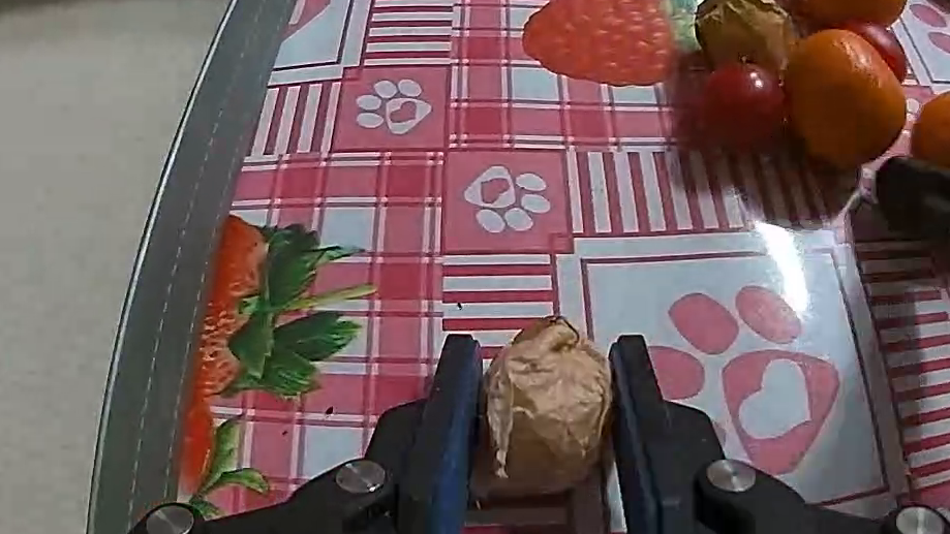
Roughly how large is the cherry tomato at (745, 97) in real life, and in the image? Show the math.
Physical size ~ 2.2 cm
Edge pixels: (735, 150), (752, 65)
Apparent size = sqrt((752 - 735)**2 + (150 - 65)**2) = 87 px
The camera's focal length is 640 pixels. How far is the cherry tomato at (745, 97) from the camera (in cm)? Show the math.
Distance from the camera = focal length * physical size / apparent size = 640 * 2.2 / 87 = 16.2 cm
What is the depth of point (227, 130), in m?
0.13
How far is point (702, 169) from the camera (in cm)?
15.5
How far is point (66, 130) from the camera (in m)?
0.15
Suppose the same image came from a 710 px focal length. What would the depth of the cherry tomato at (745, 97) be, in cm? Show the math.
Distance from the camera = focal length * physical size / apparent size = 710 * 2.2 / 87 = 18.0 cm
